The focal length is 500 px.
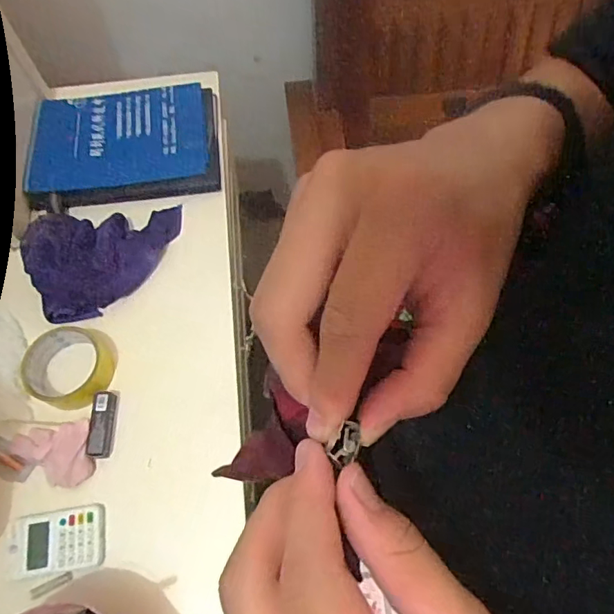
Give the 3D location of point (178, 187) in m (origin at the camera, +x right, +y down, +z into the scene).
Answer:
(-0.167, -0.155, 0.656)

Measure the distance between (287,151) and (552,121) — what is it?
39.37 inches

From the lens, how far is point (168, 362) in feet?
1.93

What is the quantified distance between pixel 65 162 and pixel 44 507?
0.42m

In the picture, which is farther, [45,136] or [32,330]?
[45,136]

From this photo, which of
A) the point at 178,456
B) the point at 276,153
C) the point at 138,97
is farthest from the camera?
the point at 276,153

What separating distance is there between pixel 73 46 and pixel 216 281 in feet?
1.89

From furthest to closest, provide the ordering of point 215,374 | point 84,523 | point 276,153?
point 276,153, point 215,374, point 84,523

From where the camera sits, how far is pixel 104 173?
2.148ft

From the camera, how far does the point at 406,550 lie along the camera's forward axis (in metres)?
0.15

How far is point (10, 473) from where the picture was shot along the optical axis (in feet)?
1.72

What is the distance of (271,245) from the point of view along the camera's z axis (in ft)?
4.38

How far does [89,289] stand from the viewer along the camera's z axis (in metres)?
0.60

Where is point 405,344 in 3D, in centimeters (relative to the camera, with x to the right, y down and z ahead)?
(3.4, 1.3, 17.5)

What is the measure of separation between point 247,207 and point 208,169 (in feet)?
1.96

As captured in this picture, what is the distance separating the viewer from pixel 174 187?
2.152 feet

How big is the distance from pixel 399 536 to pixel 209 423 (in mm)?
443

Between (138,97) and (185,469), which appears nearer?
(185,469)

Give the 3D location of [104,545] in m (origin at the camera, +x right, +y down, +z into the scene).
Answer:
(-0.197, 0.233, 0.491)

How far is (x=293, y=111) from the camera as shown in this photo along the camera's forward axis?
1027mm

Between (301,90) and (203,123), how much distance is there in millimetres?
375

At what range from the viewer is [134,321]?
23.41 inches

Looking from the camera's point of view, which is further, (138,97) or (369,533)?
(138,97)
